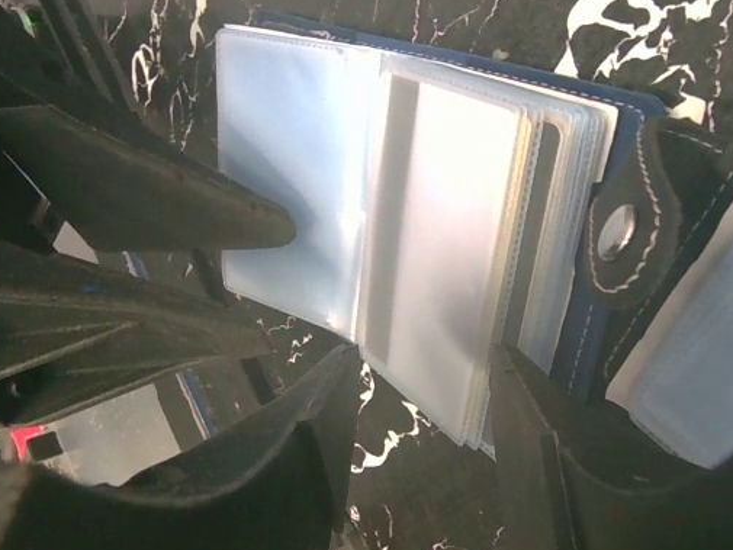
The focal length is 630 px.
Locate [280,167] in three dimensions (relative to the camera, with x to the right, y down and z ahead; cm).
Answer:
(-2.8, -3.6, 21.3)

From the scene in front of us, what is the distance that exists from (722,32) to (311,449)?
4.17 inches

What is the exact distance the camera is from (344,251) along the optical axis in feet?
0.675

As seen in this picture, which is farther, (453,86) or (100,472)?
(100,472)

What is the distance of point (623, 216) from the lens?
0.312ft

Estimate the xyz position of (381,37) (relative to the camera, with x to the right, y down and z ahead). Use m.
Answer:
(0.005, -0.071, 0.187)

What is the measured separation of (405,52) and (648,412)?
0.374ft

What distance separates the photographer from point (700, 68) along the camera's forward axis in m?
0.117

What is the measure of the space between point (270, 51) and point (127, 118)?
0.155 ft

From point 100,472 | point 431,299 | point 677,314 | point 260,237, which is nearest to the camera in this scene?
point 677,314

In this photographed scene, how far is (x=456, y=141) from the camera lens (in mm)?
152

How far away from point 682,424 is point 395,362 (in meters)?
0.087

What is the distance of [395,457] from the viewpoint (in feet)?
0.746

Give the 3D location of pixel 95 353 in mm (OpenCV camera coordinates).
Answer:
(-77, 23, 190)

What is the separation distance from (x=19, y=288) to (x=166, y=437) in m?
0.296

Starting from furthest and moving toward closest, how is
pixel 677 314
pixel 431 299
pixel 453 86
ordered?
pixel 431 299 → pixel 453 86 → pixel 677 314

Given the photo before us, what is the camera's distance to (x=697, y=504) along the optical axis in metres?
0.039

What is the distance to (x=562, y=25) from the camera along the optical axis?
0.140 metres

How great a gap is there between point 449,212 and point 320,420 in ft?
0.254

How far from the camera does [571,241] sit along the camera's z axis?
135mm

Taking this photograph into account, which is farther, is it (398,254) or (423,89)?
(398,254)

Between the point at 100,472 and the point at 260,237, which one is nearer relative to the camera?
the point at 260,237

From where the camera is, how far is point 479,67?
0.158 metres
